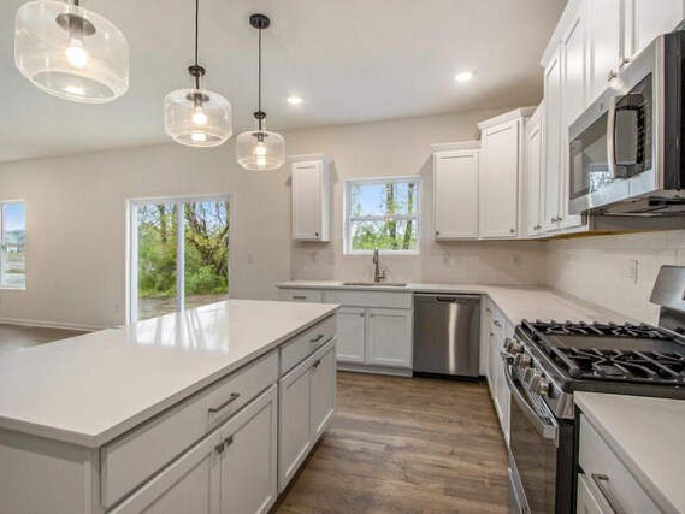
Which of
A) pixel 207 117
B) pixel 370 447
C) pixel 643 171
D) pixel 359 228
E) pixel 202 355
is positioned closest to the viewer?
pixel 643 171

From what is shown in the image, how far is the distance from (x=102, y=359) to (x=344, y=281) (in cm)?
313

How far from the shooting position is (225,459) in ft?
3.85

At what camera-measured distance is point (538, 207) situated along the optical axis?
2618 mm

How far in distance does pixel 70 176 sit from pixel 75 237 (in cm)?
101

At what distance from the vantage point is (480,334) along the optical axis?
3223 millimetres

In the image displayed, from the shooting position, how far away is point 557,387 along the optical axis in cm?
103

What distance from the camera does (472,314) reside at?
3.21 m

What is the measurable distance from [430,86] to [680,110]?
101 inches

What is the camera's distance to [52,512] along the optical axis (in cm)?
76

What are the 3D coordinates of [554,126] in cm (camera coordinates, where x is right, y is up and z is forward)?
(132, 81, 217)

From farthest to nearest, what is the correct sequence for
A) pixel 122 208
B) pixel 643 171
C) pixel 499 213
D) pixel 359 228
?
pixel 122 208
pixel 359 228
pixel 499 213
pixel 643 171

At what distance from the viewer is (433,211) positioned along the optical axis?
3816 millimetres

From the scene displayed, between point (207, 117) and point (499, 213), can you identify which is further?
point (499, 213)

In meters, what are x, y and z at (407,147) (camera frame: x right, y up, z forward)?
(0.75, 1.28, 3.99)

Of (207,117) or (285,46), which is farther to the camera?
(285,46)

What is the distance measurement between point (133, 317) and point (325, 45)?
15.9ft

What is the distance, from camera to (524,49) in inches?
105

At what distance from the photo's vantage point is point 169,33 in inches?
96.2

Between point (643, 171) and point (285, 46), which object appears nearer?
point (643, 171)

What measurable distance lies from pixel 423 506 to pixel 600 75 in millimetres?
2181

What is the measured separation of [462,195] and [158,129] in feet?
12.7

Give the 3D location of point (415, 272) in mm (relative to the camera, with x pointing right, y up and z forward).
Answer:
(852, -183, 3992)
